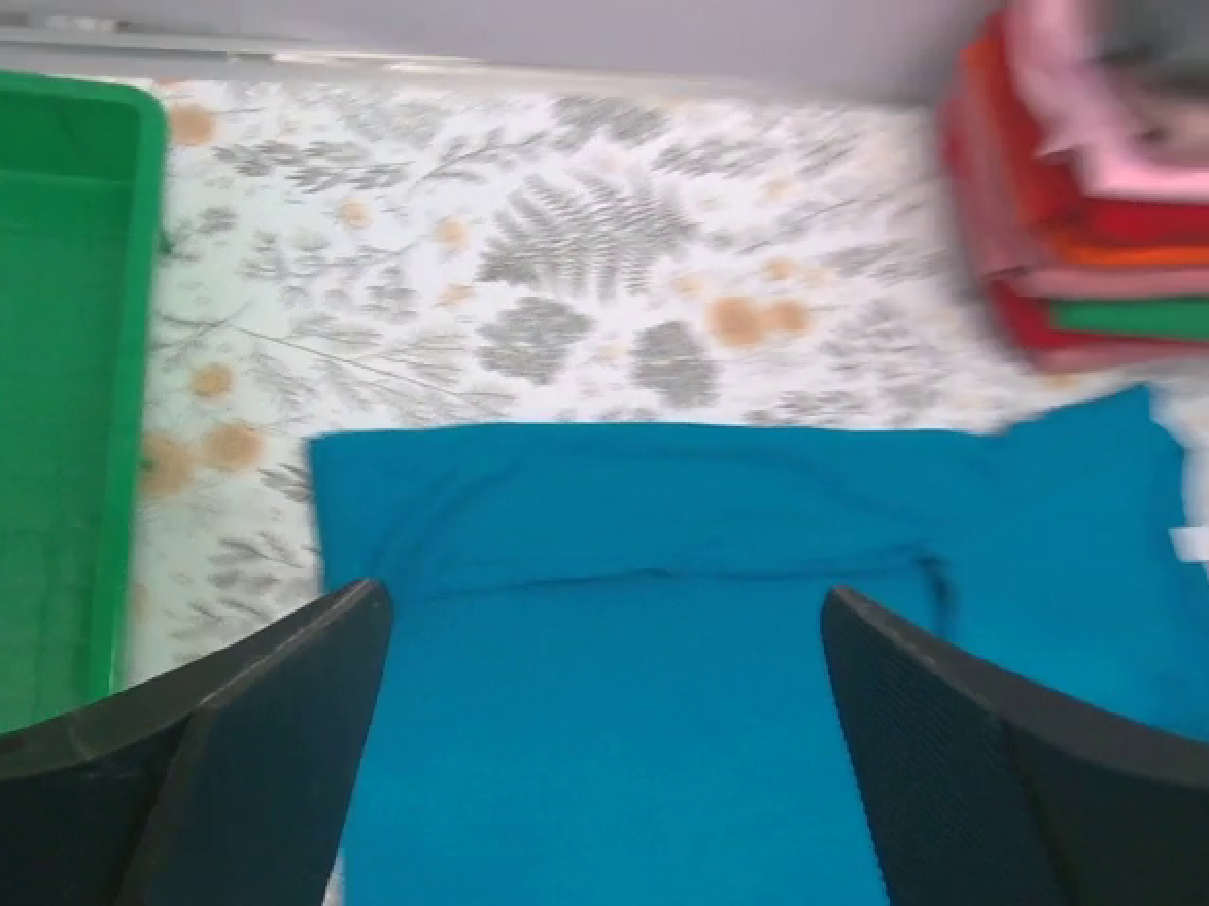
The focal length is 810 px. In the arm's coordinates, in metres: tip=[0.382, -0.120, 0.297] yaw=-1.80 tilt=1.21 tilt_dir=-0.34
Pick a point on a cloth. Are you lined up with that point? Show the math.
Cloth: at (606, 797)
Spot straight below the gripper: (443, 701)
Error right in the image ≈ 0.087 m
Error up in the image ≈ -0.046 m
Image right, in the arm's axes = (cos(yaw), sin(yaw)) = (cos(-1.80), sin(-1.80)) = (-0.227, -0.974)
Image up, in the arm's axes = (-sin(yaw), cos(yaw)) = (0.974, -0.227)
Move = error right × image right + error up × image up = 0.087 × (-0.227, -0.974) + (-0.046) × (0.974, -0.227) = (-0.065, -0.074) m
New position = tip + move = (0.382, -0.120) + (-0.065, -0.074) = (0.317, -0.194) m
Length of the move = √((-0.065)² + (-0.074)²) = 0.098 m
Lined up (within 0.02 m)? 0.098 ≥ 0.02, so no
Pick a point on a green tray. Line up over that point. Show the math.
Green tray: at (60, 153)
Spot straight below the gripper: (443, 701)
Error right in the image ≈ -0.221 m
Error up in the image ≈ 0.275 m
Image right, in the arm's axes = (cos(yaw), sin(yaw)) = (cos(-1.80), sin(-1.80)) = (-0.227, -0.974)
Image up, in the arm's axes = (-sin(yaw), cos(yaw)) = (0.974, -0.227)
Move = error right × image right + error up × image up = -0.221 × (-0.227, -0.974) + 0.275 × (0.974, -0.227) = (0.318, 0.153) m
New position = tip + move = (0.382, -0.120) + (0.318, 0.153) = (0.700, 0.033) m
Length of the move = √(0.318² + 0.153²) = 0.353 m
Lined up before the move (within 0.02 m)? 0.353 ≥ 0.02, so no
